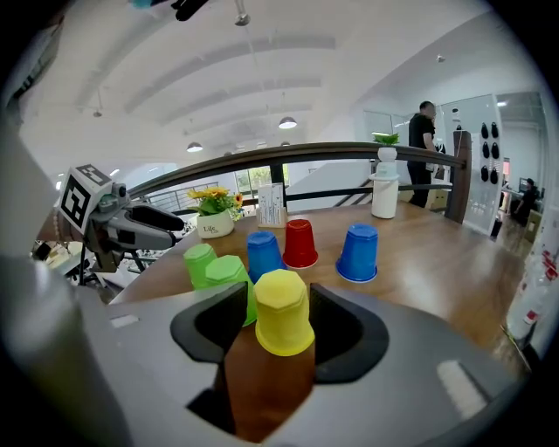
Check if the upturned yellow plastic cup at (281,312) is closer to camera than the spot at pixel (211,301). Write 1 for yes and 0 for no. 0
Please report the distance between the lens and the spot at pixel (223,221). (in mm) about 413 millimeters
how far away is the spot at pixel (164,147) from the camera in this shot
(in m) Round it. about 3.27 meters
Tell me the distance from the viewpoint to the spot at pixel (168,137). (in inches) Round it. about 127 inches
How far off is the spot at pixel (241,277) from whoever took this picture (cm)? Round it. about 14 centimeters
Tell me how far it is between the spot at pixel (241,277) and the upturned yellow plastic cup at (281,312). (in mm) about 66 millimeters
